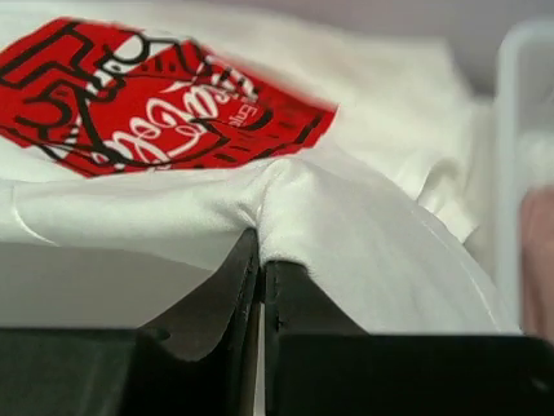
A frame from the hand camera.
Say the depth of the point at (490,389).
1.3 inches.

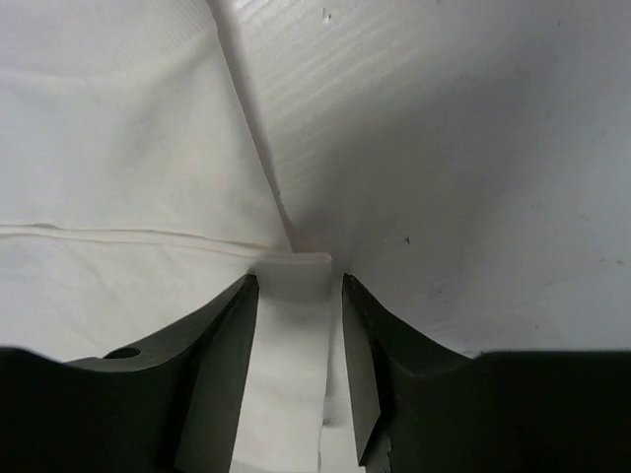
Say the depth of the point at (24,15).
4.3 inches.

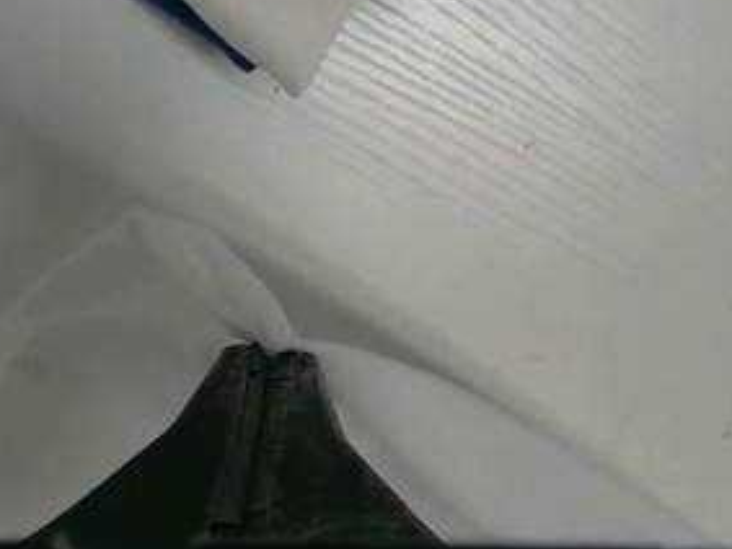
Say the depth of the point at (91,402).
10.7 inches.

